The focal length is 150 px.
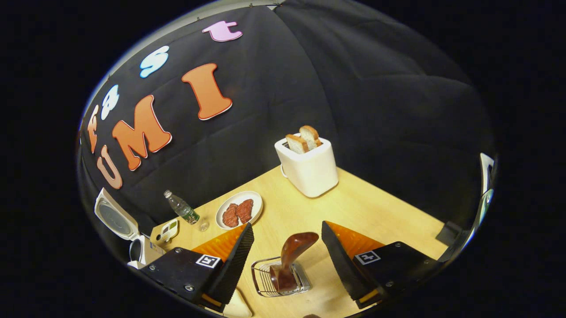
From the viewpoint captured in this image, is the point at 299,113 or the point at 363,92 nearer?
the point at 363,92

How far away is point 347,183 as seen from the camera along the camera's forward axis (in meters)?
0.38

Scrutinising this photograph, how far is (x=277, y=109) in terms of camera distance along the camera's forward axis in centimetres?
61.6

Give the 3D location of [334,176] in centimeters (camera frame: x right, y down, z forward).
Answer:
(14.2, 4.1, 36.9)

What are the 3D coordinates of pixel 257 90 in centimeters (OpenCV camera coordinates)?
(-11.9, -37.1, 55.1)

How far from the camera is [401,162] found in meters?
0.49

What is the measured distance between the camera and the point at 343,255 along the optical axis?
7.2 centimetres

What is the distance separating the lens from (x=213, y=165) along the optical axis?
1.994ft

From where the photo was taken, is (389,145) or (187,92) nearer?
(187,92)

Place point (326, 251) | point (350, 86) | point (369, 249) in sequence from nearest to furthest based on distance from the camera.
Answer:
point (369, 249)
point (326, 251)
point (350, 86)

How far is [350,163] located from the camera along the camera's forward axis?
2.514 ft

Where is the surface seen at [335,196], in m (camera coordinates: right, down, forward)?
(0.144, 0.106, 0.362)

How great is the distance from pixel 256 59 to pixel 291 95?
277 mm

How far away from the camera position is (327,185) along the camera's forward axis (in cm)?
37.0

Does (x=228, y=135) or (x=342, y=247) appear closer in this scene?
(x=342, y=247)

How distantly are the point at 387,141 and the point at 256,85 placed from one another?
2.174 ft

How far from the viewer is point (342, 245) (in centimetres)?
8.5

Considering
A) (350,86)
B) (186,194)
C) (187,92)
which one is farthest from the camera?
(186,194)

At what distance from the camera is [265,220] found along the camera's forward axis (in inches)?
15.19

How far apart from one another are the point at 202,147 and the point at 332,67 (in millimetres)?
745

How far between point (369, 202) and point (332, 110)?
57.4 cm

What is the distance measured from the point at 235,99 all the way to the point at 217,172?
398 millimetres

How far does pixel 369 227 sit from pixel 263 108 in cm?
63.4
